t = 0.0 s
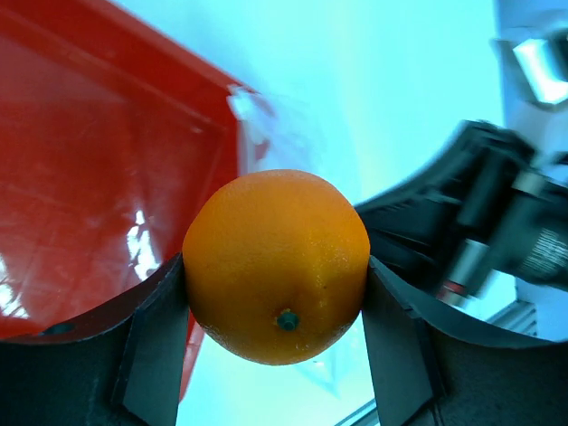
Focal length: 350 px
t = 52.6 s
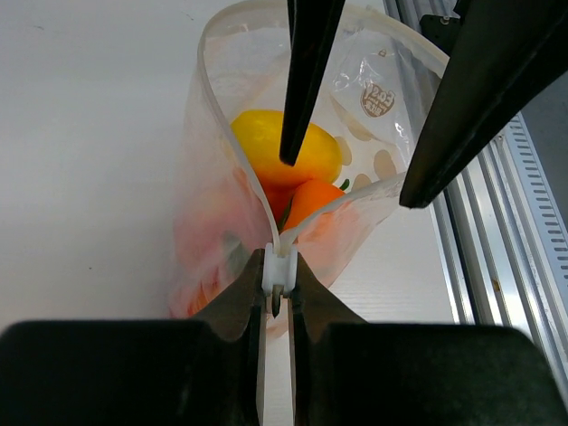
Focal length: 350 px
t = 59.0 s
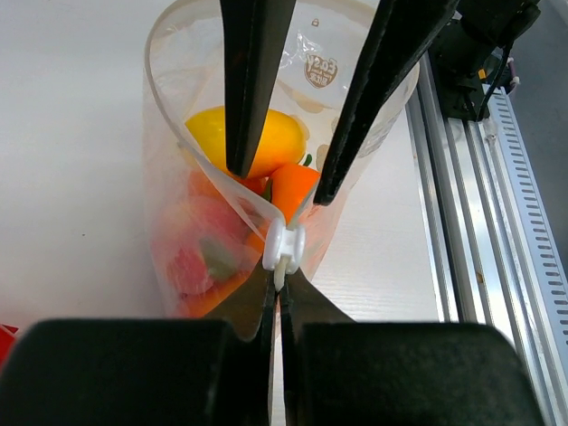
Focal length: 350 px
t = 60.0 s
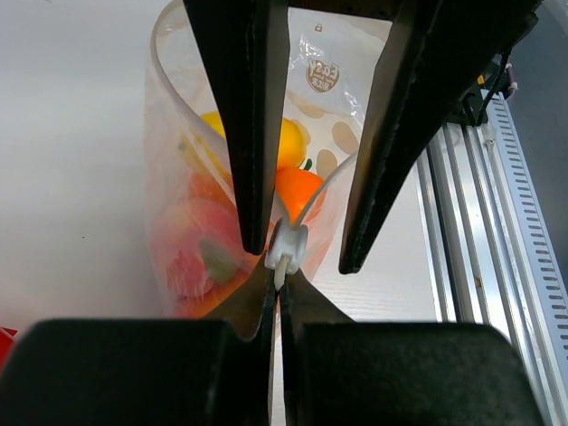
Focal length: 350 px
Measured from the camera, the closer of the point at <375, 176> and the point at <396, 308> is the point at <375, 176>.
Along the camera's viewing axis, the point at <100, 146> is 38.2 cm out.
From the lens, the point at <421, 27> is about 6.0 cm away.
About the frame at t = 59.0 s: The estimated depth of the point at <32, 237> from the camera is 33.0 cm.
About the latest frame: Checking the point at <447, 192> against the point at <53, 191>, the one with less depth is the point at <53, 191>.
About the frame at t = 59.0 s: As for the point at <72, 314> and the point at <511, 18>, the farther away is the point at <511, 18>.
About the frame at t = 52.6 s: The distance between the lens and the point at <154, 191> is 37.6 cm.
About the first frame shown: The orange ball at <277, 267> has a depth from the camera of 11.0 cm.
